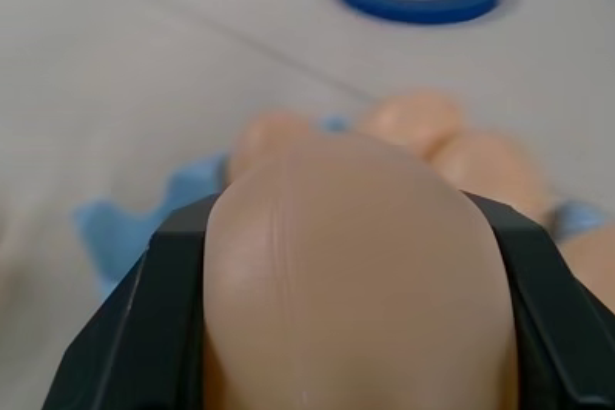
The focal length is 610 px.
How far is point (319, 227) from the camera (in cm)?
6.7
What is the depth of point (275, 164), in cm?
7.6
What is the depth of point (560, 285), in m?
0.068
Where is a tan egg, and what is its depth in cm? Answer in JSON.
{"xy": [361, 347], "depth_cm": 6.0}
